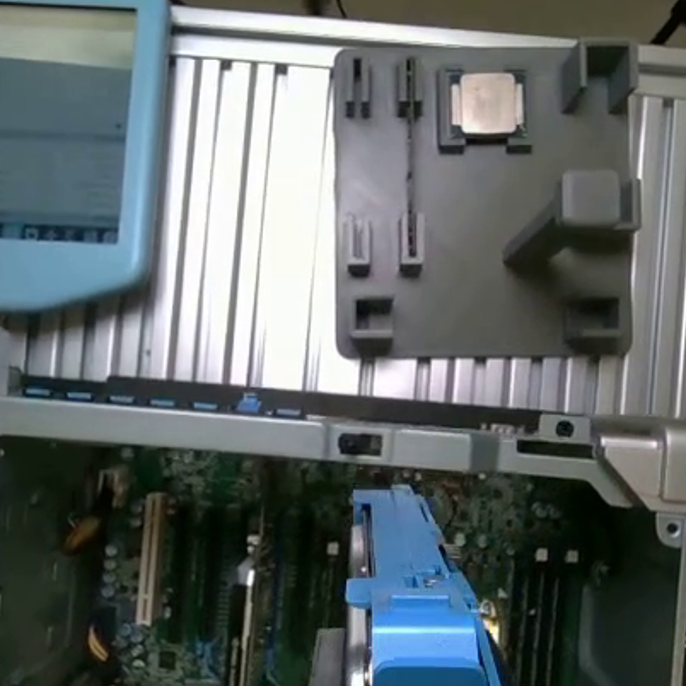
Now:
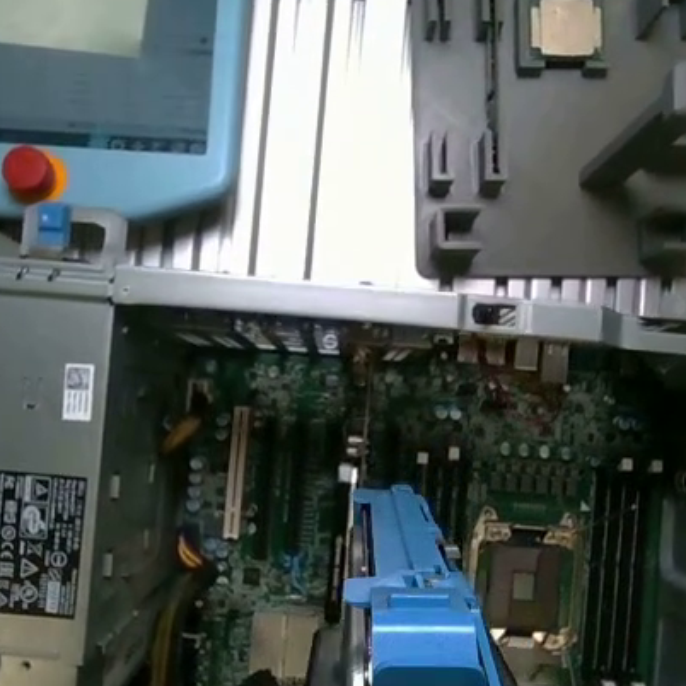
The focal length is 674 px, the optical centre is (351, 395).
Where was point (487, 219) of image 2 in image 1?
[406, 301]
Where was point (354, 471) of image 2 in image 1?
[250, 574]
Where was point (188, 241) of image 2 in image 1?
[110, 322]
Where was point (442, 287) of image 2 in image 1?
[364, 368]
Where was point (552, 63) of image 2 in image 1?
[473, 141]
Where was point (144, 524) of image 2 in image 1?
[48, 621]
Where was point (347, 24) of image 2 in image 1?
[269, 100]
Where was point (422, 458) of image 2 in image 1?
[332, 548]
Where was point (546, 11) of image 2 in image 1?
[467, 88]
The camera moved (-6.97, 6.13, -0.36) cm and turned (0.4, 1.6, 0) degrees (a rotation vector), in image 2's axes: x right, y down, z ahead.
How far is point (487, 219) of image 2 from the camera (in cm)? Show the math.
Same point in image 1: (406, 301)
Lens distortion: small
Corrected for the turn = (406, 301) rotated by (-0.4, -1.6, 0) degrees = (387, 306)
Shift in x = 387 - 487 = -100 px
Pixels from centre = 387 - 351 = 36 px
Depth = (focal length * move right - pixels from centre * move ahead) / shift = (674 * (-6.97) - 36 * (-0.36)) / (-100) = (-4697.78 - (-12.96)) / (-100) = -4684.82 / (-100) = 46.8 cm
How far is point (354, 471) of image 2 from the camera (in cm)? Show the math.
Same point in image 1: (250, 574)
Lens distortion: small
Corrected for the turn = (250, 574) rotated by (-0.4, -1.6, 0) degrees = (230, 580)
Shift in x = 230 - 354 = -124 px
Pixels from centre = 230 - 351 = -121 px
Depth = (focal length * move right - pixels from centre * move ahead) / shift = (674 * (-6.97) - (-121) * (-0.36)) / (-124) = (-4697.78 - 43.56) / (-124) = -4741.34 / (-124) = 38.2 cm
